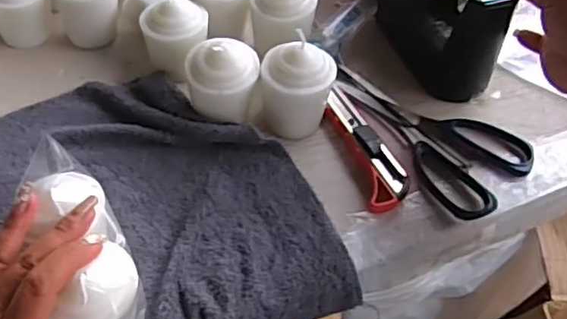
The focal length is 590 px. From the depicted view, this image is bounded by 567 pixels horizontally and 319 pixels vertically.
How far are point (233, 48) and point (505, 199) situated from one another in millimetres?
239

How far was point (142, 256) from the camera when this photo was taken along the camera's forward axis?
0.403 meters

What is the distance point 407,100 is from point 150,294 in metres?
0.274

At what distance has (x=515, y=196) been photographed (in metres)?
0.467

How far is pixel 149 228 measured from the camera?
0.418 metres

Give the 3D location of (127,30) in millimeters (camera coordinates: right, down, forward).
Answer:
(-150, -123, 545)

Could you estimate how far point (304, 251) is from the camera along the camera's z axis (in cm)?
42.0

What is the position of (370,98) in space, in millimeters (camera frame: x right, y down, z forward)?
(74, -54, 515)

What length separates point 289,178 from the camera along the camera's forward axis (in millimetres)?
456

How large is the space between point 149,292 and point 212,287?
0.136 ft

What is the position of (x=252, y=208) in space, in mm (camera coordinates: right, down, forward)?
(-24, 36, 437)

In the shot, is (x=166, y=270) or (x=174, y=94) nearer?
(x=166, y=270)

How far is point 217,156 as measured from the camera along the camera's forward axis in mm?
461

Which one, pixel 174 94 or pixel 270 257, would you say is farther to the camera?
pixel 174 94

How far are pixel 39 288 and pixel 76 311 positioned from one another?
25 mm

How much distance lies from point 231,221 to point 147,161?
0.283 ft

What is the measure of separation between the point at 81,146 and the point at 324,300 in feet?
0.726

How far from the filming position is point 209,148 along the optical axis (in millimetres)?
464

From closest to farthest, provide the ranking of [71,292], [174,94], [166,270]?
1. [71,292]
2. [166,270]
3. [174,94]

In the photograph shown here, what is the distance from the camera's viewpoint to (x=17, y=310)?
305 mm

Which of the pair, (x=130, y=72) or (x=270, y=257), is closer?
(x=270, y=257)

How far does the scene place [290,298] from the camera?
404mm

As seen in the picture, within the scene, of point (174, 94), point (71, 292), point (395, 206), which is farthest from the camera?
point (174, 94)
